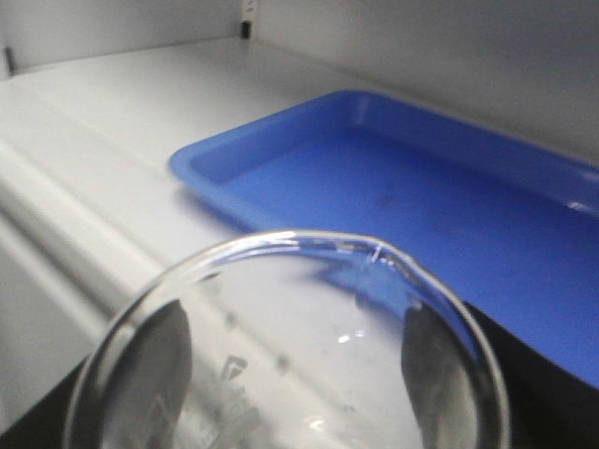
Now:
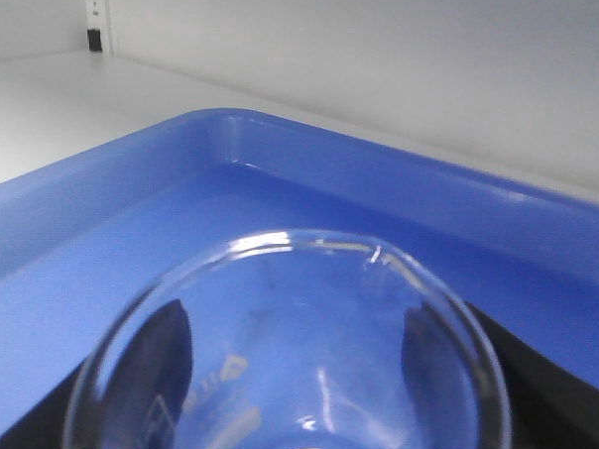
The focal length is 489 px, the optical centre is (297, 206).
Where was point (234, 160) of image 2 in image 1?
[360, 124]
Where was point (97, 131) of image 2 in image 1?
[267, 98]
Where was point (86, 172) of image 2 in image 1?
[288, 121]
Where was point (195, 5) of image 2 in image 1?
[329, 11]
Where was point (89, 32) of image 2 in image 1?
[242, 24]
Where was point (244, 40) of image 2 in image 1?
[362, 40]
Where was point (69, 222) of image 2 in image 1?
[279, 147]
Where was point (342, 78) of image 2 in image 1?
[433, 75]
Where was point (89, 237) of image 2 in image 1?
[286, 157]
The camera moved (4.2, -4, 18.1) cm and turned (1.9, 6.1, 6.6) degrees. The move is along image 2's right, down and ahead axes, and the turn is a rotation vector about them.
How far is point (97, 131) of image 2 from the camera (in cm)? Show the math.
In image 1: (267, 98)
Lens distortion: small
Corrected for the turn = (267, 98) rotated by (-1.9, -6.1, -6.6) degrees = (203, 121)
Parallax in x = 203 − 97 = 106 px
Pixels from centre = 203 − 297 = -94 px
Depth = (focal length × move right − pixels from centre × move ahead) / parallax = (489 × 4.2 − (-94) × 18.1) / 106 = (2053.8 − (-1701.4)) / 106 = 3755.2 / 106 = 35.4 cm
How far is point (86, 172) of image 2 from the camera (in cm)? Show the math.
In image 1: (288, 121)
Lens distortion: small
Corrected for the turn = (288, 121) rotated by (-1.9, -6.1, -6.6) degrees = (227, 142)
Parallax in x = 227 − 86 = 141 px
Pixels from centre = 227 − 297 = -70 px
Depth = (focal length × move right − pixels from centre × move ahead) / parallax = (489 × 4.2 − (-70) × 18.1) / 141 = (2053.8 − (-1267)) / 141 = 3320.8 / 141 = 23.6 cm
